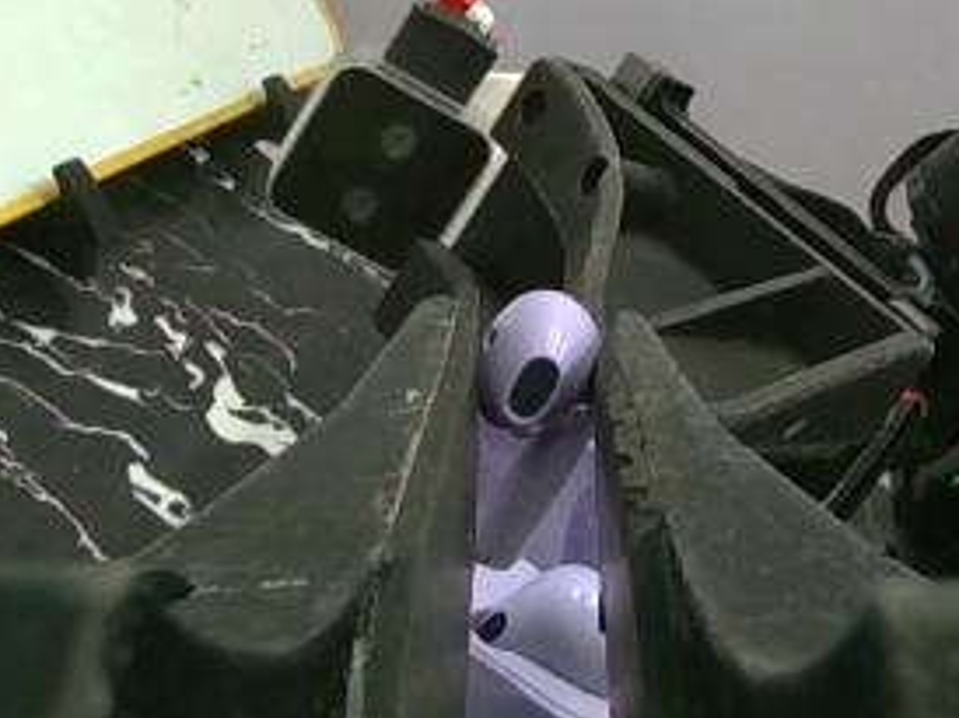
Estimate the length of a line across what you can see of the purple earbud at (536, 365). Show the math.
Physical size ~ 1.5 cm
Edge pixels: (523, 433), (551, 292)
Size in the image = sqrt((551 - 523)**2 + (433 - 292)**2) = 144 px
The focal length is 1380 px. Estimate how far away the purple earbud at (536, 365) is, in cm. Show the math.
Depth = focal length * physical size / size in the image = 1380 * 1.5 / 144 = 14.4 cm
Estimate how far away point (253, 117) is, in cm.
64.8
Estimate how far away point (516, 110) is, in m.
0.286
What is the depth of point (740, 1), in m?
0.663
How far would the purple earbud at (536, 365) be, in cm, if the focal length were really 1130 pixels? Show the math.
Depth = focal length * physical size / size in the image = 1130 * 1.5 / 144 = 11.8 cm
